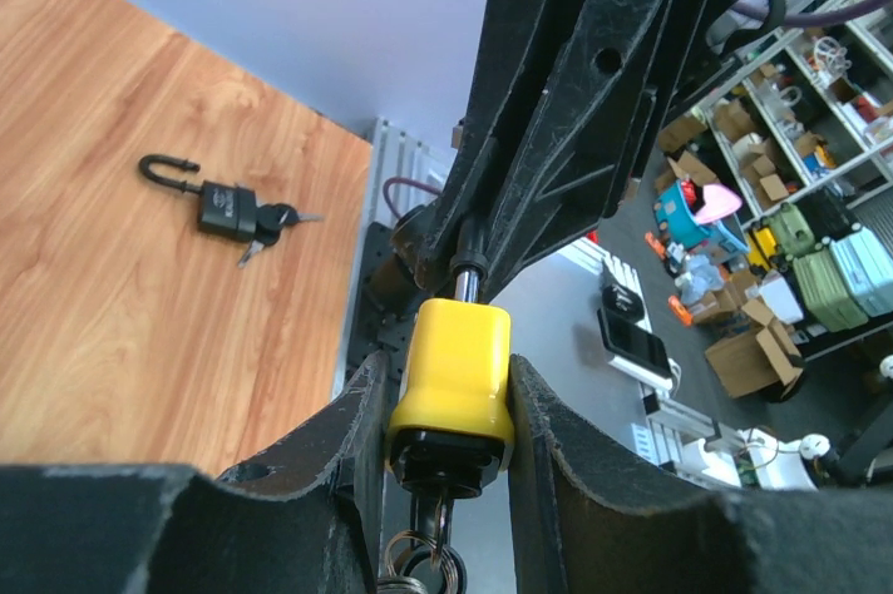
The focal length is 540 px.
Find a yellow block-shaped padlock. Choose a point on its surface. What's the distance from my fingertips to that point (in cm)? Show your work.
Where the fingertips would meet: pixel (452, 362), depth ~ 14.9 cm
Yellow block-shaped padlock: pixel (453, 400), depth ~ 11.5 cm
Ahead = object depth - fingertip depth = 11.5 - 14.9 = -3.4 cm
Right of the fingertips ~ 0.1 cm
Down from the fingertips ~ 0.4 cm
Straight-line distance = sqrt(ahead**2 + right**2 + down**2) = sqrt((-3.4)**2 + 0.1**2 + 0.4**2) = 3.4 cm
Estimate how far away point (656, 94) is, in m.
0.184
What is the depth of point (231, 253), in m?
0.507
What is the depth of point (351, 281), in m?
0.586
